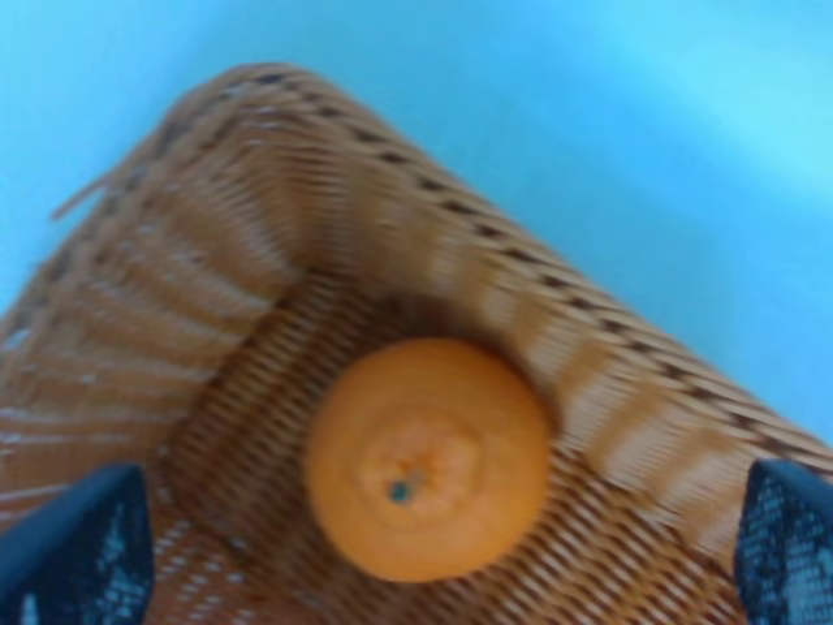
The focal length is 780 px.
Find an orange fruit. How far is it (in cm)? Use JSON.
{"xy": [426, 465], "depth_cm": 25.2}
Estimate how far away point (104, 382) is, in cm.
26.1
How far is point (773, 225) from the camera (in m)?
0.315
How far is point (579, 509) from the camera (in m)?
0.299
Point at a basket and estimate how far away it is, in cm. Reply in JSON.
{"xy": [273, 237], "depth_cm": 28.8}
